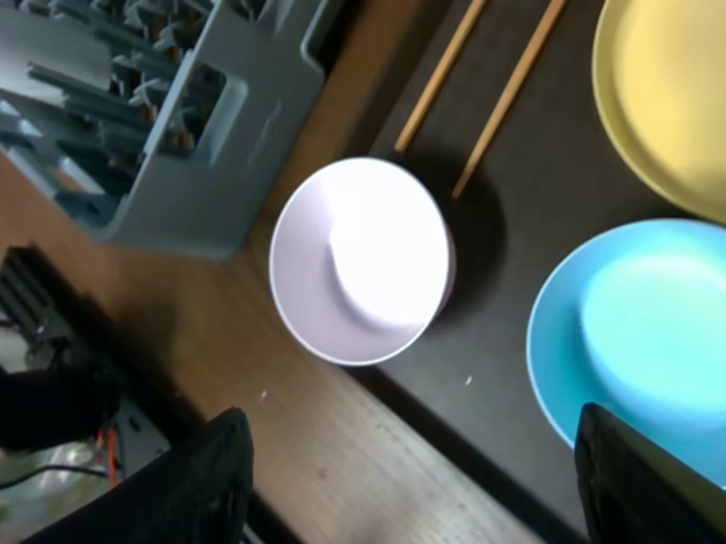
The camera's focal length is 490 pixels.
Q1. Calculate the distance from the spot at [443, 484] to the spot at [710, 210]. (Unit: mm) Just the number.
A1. 216

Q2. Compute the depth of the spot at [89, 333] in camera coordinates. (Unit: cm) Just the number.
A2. 46.4

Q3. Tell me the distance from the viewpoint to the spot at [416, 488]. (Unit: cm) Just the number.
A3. 31.1

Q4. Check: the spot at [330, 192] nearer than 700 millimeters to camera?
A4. yep

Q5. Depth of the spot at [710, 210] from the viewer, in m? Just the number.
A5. 0.228

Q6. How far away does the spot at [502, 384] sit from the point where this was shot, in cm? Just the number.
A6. 28.5

